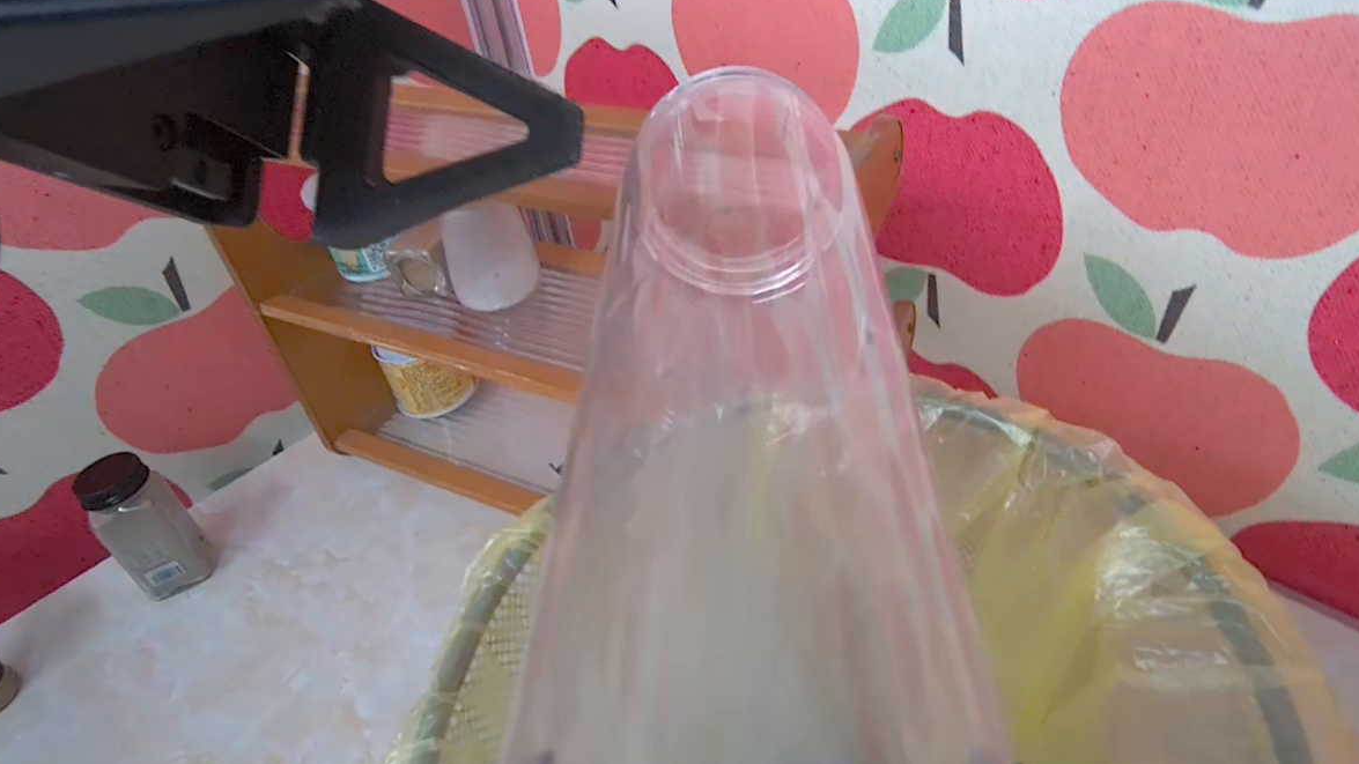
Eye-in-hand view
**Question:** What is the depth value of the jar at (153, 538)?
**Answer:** 575 mm

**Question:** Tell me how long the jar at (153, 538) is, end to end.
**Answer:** 110 mm

